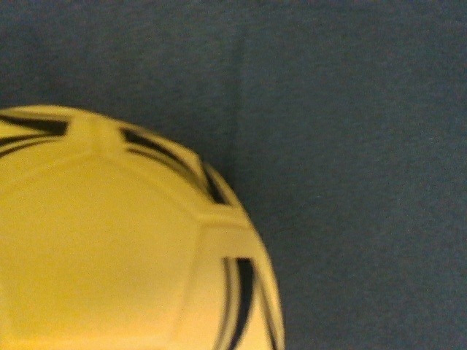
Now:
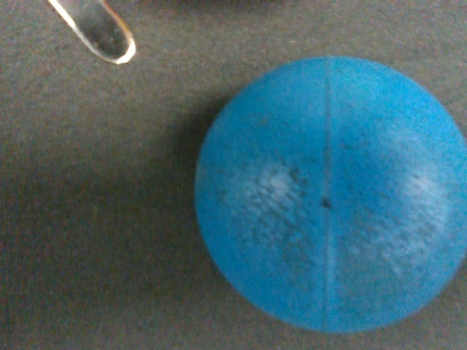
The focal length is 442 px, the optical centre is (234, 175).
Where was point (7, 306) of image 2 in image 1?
[436, 145]
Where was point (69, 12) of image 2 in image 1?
out of view
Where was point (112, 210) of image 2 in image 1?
out of view
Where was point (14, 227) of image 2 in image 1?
[449, 98]
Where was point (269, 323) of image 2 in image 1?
out of view
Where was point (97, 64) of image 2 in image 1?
out of view
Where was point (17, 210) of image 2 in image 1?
[453, 88]
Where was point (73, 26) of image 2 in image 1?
out of view
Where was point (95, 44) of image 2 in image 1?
out of view
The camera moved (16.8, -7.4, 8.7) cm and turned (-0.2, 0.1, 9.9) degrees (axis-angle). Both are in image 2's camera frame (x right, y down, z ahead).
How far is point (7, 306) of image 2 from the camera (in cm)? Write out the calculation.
Same point in image 1: (436, 145)
Lens distortion: small
With the camera's turn undone = (436, 145) rotated by (0.2, -0.1, -9.9) degrees = (427, 109)
Disparity in x = 427 - 7 = 420 px
Pixels from centre = 427 - 234 = 193 px
Depth = (focal length · move right - pixels from centre · move ahead) / disparity = (442 · 16.8 - 193 · 8.7) / 420 = (7425.6 - 1679.1) / 420 = 5746.5 / 420 = 13.7 cm
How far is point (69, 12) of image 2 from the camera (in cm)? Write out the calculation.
Same point in image 1: out of view, so can't triangulate
Depth by eye ≈ 13.8 cm
